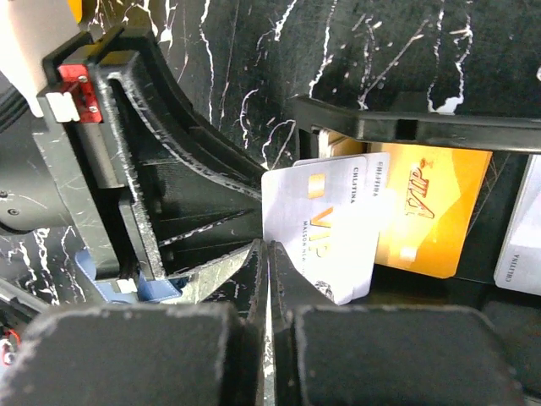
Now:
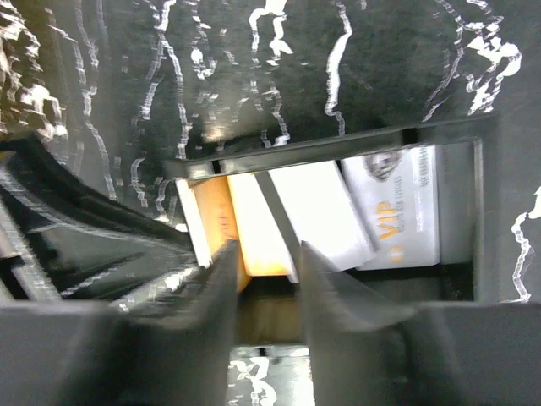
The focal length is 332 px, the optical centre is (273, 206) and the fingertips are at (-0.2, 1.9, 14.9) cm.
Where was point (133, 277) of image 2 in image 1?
[234, 234]
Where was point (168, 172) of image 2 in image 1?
[294, 116]
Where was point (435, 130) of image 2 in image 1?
out of view
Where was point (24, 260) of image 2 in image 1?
[128, 196]
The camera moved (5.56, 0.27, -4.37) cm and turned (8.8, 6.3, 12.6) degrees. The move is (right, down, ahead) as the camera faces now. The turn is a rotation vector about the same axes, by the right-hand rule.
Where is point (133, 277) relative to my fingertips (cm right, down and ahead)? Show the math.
Match in image 1: (234, 234)
Lens distortion: small
With the camera's turn undone = (234, 234) rotated by (-8.8, -6.3, -12.6) degrees = (208, 300)
Shift in x = 208 - 133 = 75 px
Pixels from centre = 208 - 273 = -65 px
Depth = (focal length * move right - pixels from centre * move ahead) / shift = (332 * 5.56 - (-65) * (-4.37)) / 75 = (1845.92 - 284.05) / 75 = 1561.87 / 75 = 20.8 cm
Right of the camera = (x - centre x) * depth / focal length = (133 - 273) * 20.8 / 332 = -8.8 cm
Down from the camera = (y - centre y) * depth / focal length = (277 - 206) * 20.8 / 332 = 4.4 cm
Offset = (right, down, depth) - fingertips = (-8.8, 4.4, 20.8) - (-0.2, 1.9, 14.9) = (-8.6, 2.5, 5.9) cm
Between the fingers? no
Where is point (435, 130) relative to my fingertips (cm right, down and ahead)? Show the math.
Match in image 1: out of view, so can't triangulate
Estimated depth ~ 13.6 cm
Right of the camera = (x - centre x) * depth / focal length = (435 - 273) * 13.6 / 332 = 6.6 cm
Down from the camera = (y - centre y) * depth / focal length = (130 - 206) * 13.6 / 332 = -3.1 cm
Offset = (right, down, depth) - fingertips = (6.6, -3.1, 13.6) - (-0.2, 1.9, 14.9) = (6.8, -5.0, -1.3) cm
Between the fingers? no
